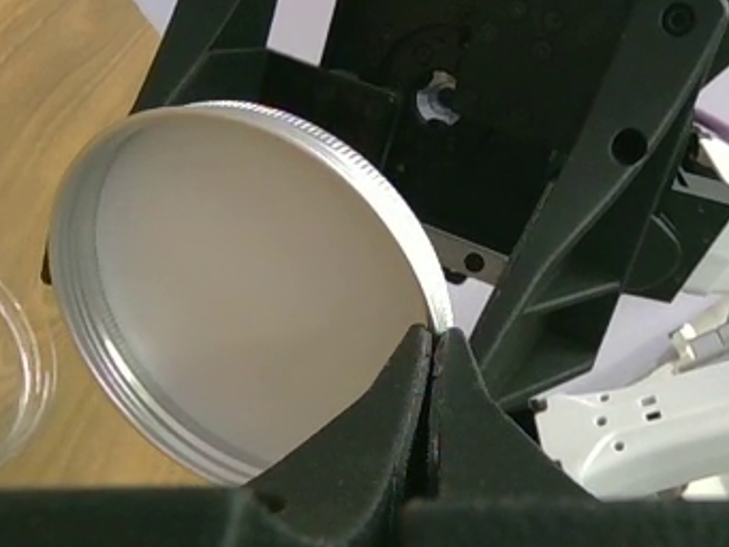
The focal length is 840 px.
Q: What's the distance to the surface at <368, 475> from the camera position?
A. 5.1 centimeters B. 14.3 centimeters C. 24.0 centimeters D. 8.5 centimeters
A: D. 8.5 centimeters
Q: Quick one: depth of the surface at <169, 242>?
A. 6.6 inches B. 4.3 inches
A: A. 6.6 inches
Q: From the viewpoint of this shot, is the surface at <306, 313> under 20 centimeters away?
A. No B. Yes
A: B. Yes
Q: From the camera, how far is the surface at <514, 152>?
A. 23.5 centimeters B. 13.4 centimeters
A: A. 23.5 centimeters
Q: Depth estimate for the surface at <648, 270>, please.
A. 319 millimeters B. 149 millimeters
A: A. 319 millimeters
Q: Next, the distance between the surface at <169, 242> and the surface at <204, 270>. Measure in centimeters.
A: 0.8 centimeters.
